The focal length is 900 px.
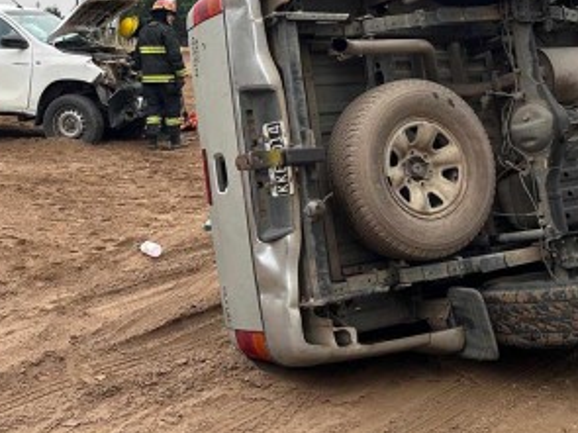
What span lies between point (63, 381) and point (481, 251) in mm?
2101

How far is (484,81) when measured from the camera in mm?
4303

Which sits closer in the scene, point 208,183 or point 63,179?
point 208,183

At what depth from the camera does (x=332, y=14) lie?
3.95 m

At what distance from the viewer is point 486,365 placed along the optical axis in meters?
4.12

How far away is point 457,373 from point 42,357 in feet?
7.13

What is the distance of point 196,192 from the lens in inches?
346

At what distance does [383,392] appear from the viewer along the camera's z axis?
3950mm

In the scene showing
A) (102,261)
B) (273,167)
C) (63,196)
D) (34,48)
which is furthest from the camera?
(34,48)

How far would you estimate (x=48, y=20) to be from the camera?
11.9 m

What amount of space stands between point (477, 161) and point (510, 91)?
0.51 m

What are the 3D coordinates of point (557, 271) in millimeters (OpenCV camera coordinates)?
(1178, 235, 4031)

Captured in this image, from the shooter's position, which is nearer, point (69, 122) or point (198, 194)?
point (198, 194)

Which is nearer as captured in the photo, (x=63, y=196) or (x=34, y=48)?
(x=63, y=196)

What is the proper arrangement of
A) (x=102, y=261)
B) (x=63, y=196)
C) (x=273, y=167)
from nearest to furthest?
1. (x=273, y=167)
2. (x=102, y=261)
3. (x=63, y=196)

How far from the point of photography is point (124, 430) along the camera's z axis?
12.7 feet

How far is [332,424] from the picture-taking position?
3.73 m

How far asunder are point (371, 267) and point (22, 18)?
8.88 meters

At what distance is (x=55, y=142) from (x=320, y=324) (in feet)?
26.4

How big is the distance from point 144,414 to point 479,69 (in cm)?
222

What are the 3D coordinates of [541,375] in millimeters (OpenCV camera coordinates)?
(1101, 685, 4043)

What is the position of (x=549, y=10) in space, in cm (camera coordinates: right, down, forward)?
(120, -95, 412)

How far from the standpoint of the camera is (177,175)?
9.58 m
